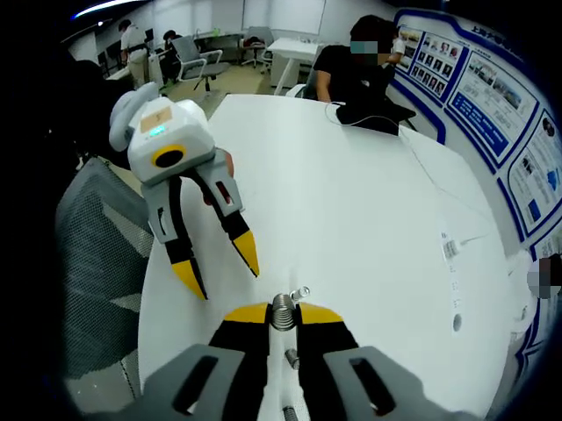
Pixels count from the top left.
- distance camera the point at (425, 299)
A. 11cm
B. 24cm
C. 51cm
- B. 24cm
- Is the point at (222, 132) at a shallower depth than the point at (387, 335)?
A. Yes
B. No
- B. No
- Estimate the depth separation of the point at (212, 85) relative to the point at (330, 146).
A. 272cm
B. 173cm
- B. 173cm
- What's the depth to the point at (366, 295)?
A. 24cm
B. 16cm
C. 10cm
D. 7cm
- A. 24cm
- How far does the point at (239, 311) lie from the point of view of this shot?
A. 9cm
B. 14cm
- A. 9cm
- Any idea how far the point at (239, 311) is from the point at (425, 299)?
A. 34cm
B. 19cm
C. 58cm
D. 100cm
- A. 34cm
